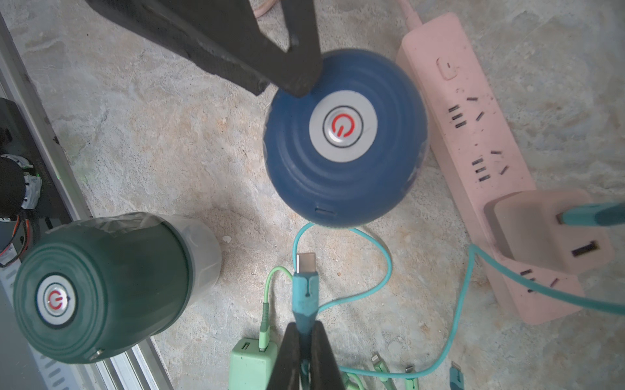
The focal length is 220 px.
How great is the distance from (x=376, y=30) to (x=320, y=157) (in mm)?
184

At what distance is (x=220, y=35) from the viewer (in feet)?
0.21

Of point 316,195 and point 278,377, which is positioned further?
point 316,195

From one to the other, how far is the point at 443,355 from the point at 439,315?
31 mm

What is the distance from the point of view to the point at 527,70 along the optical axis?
0.620 ft

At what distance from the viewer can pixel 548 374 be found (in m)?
0.18

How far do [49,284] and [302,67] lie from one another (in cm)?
17.4

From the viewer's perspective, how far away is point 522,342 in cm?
18.8

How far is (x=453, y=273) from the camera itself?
196mm

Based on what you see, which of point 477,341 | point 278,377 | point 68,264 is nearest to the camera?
point 278,377

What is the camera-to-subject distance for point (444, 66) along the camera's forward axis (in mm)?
171

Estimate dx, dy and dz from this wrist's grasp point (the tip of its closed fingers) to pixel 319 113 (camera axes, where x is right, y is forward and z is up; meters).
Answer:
(0.007, 0.003, 0.090)

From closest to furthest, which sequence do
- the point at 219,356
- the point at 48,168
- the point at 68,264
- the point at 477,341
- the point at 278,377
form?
the point at 278,377 → the point at 68,264 → the point at 477,341 → the point at 219,356 → the point at 48,168

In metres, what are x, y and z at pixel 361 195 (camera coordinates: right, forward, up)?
(0.026, 0.098, 0.005)

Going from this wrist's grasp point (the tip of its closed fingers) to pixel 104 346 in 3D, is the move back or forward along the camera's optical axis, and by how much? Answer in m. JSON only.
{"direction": "forward", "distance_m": 0.029}

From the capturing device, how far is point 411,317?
0.20m

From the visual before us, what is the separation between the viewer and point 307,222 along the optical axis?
216 mm

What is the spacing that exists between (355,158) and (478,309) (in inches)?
7.65

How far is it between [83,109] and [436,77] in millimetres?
373

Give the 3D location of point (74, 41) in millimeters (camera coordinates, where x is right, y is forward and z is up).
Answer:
(-271, 261, 185)

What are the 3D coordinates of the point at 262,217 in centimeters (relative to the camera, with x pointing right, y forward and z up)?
(-4.1, 22.3, -1.1)

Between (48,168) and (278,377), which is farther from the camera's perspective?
(48,168)

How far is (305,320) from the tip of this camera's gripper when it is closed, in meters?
0.01

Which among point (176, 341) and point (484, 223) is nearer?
point (484, 223)

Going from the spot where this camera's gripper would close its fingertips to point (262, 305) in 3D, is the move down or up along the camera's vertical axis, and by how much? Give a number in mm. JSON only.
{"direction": "down", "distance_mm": 38}

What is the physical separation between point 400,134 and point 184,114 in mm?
232

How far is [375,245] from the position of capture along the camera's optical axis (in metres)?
0.21
